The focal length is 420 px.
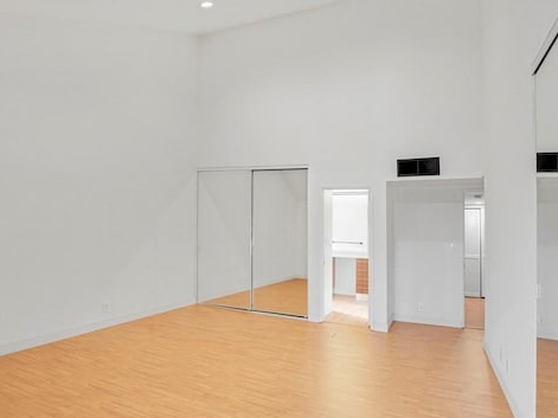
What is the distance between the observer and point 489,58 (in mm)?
4622

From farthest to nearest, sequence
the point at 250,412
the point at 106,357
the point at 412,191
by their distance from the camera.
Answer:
1. the point at 412,191
2. the point at 106,357
3. the point at 250,412

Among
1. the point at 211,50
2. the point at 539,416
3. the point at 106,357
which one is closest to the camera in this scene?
the point at 539,416

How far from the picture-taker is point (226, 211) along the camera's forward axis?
761 cm

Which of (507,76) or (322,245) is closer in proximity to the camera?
(507,76)

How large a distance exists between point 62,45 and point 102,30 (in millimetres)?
683

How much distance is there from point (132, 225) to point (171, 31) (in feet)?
10.7

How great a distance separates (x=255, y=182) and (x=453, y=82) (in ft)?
11.4

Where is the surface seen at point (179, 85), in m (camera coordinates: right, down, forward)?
(-1.70, -2.12, 7.34)

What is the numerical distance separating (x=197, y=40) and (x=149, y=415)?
6.25 metres

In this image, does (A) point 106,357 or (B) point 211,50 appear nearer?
(A) point 106,357

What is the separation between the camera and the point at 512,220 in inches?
132

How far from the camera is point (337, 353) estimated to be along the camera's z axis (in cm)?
494

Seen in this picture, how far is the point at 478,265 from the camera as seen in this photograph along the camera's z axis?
595 centimetres

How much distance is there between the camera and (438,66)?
555cm

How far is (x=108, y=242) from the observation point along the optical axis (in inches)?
246

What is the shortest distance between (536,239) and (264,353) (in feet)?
11.2

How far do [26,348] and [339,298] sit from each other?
4.86 metres

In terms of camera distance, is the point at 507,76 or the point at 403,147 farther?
the point at 403,147

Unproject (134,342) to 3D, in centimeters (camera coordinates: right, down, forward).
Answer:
(-186, 173, 549)

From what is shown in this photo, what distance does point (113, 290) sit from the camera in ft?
20.7

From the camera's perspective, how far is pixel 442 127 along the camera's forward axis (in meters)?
5.51

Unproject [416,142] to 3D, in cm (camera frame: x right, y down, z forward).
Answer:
(189, -91, 567)
